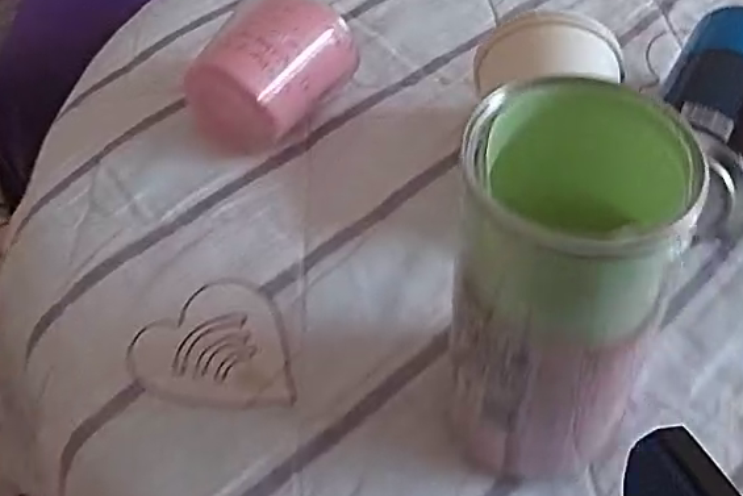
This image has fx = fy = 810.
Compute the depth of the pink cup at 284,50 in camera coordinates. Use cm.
37.4
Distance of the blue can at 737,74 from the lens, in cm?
31.9
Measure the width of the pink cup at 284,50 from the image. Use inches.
2.2
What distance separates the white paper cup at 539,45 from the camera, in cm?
33.9
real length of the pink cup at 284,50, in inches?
3.4
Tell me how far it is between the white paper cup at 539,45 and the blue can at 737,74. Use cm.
9.3
